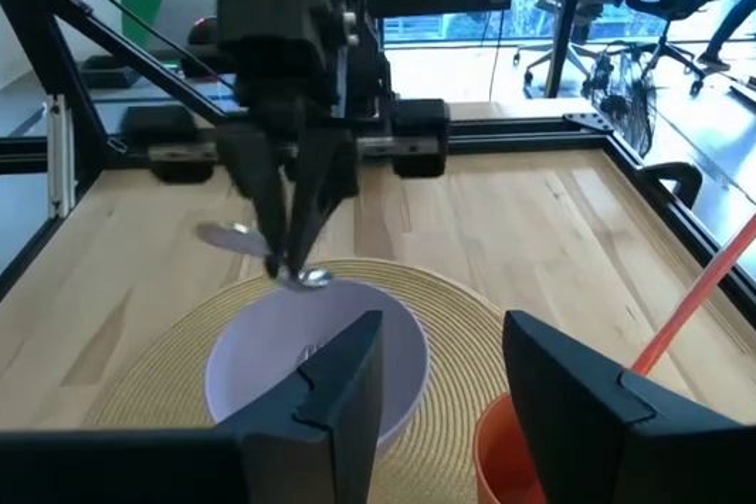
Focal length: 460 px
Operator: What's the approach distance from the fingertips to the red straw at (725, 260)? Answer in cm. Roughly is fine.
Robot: 10 cm
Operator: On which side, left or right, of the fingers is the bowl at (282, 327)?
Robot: left
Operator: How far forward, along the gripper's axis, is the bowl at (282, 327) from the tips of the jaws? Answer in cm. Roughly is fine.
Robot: 21 cm
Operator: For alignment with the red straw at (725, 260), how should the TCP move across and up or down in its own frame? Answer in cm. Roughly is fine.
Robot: right by 13 cm / down by 2 cm
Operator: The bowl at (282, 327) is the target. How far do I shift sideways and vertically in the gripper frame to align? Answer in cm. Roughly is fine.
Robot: left by 11 cm / down by 13 cm
